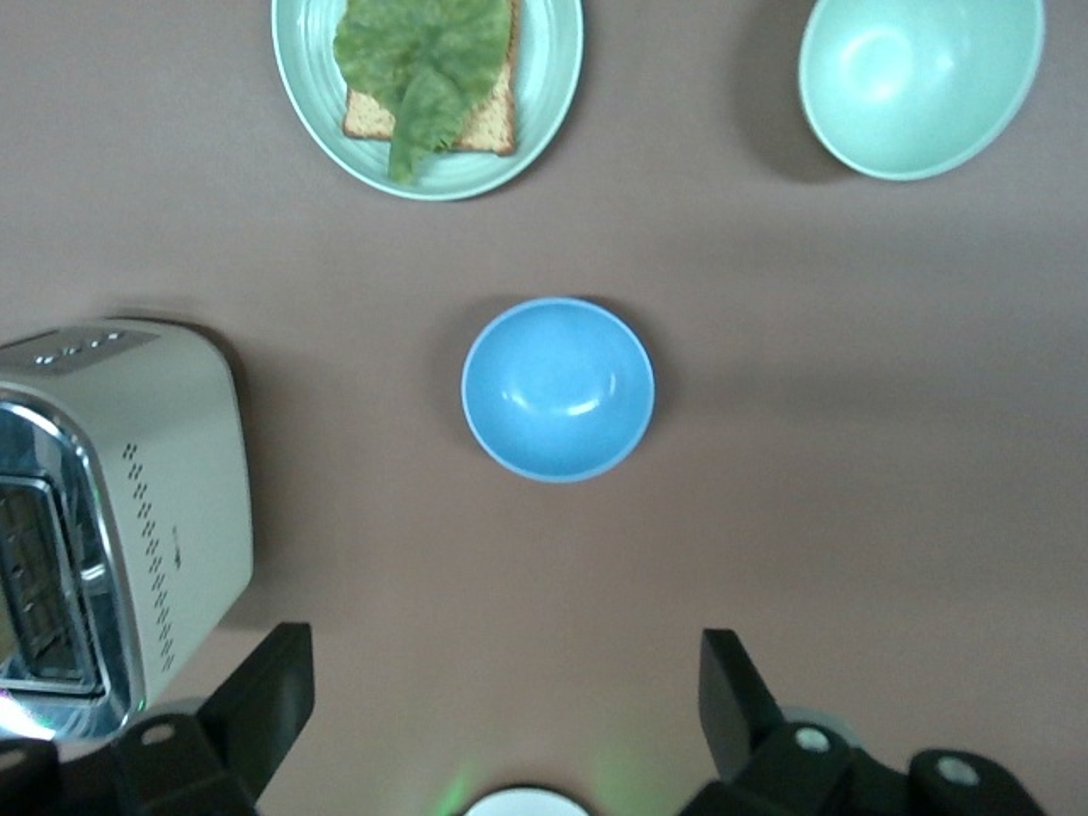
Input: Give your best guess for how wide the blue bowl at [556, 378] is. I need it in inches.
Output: Side to side, the width of the blue bowl at [556, 378] is about 5.4 in.
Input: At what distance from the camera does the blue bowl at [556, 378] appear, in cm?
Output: The z-distance from the camera to the blue bowl at [556, 378] is 50.1 cm.
